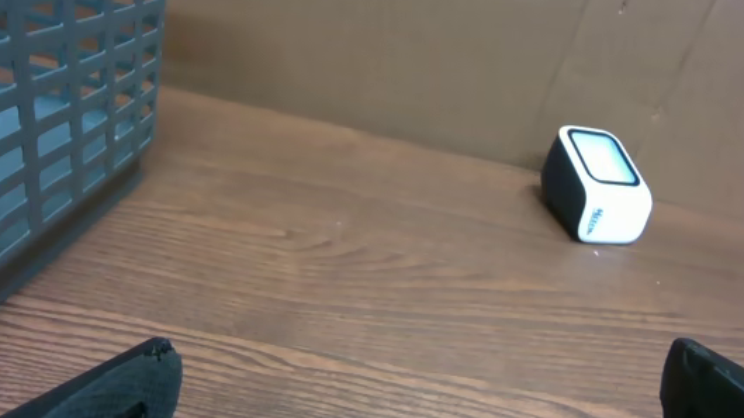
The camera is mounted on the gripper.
[request] For pointing straight at the basket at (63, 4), is the needed shift up or down in the camera frame?
[reply] up
[request] Which side of the fingers is the basket on, and how far over?
[reply] 18 centimetres to the left
